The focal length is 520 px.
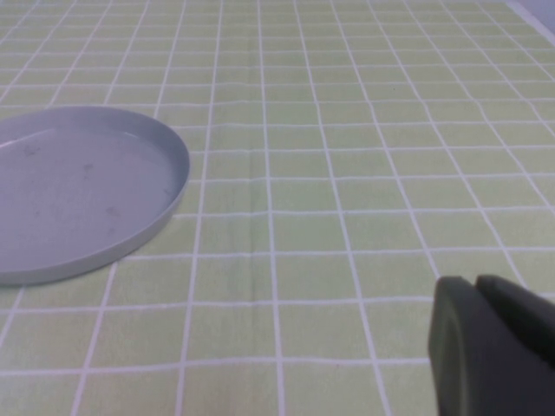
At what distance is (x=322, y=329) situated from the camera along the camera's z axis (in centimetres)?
29.9

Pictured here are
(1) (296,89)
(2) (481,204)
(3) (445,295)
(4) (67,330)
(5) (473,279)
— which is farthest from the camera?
(1) (296,89)

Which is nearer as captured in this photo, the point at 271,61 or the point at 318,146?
the point at 318,146

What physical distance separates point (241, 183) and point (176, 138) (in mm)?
68

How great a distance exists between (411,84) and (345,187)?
0.660 feet

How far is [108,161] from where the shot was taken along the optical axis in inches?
16.51

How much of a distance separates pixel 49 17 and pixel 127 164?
0.379 m

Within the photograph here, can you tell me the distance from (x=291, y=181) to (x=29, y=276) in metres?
0.196

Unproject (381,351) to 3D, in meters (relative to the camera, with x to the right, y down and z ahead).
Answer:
(0.058, 0.072, 0.289)

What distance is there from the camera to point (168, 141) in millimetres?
428

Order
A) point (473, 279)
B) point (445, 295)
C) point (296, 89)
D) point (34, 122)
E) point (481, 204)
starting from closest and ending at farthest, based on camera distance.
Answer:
point (445, 295), point (473, 279), point (481, 204), point (34, 122), point (296, 89)

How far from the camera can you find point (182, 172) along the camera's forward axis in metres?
0.401

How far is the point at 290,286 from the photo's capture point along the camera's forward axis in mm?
324

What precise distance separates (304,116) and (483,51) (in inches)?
10.46

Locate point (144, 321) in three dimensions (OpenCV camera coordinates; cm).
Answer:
(-7.5, 5.8, 30.1)

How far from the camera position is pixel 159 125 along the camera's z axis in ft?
1.432

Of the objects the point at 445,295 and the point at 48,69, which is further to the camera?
the point at 48,69

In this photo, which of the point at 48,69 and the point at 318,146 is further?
the point at 48,69

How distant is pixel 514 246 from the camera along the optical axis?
35.8cm

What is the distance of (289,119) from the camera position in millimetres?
484

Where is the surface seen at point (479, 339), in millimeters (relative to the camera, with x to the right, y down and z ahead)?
(34, 20, 87)

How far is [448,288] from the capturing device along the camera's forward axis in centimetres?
11.0

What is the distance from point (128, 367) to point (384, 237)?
0.185 meters
